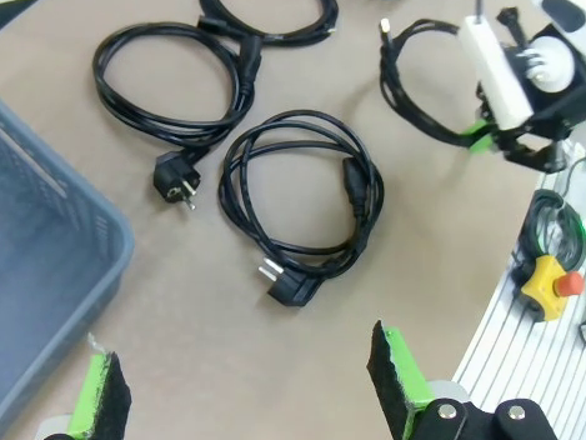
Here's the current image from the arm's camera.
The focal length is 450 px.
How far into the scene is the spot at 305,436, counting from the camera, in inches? 14.5 in
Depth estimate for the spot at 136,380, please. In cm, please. 33.9 cm
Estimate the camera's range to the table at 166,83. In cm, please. 42.2 cm
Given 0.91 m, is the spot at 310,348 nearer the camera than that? yes
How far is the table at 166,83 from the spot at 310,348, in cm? 28.8 cm
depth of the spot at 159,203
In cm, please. 38.7 cm
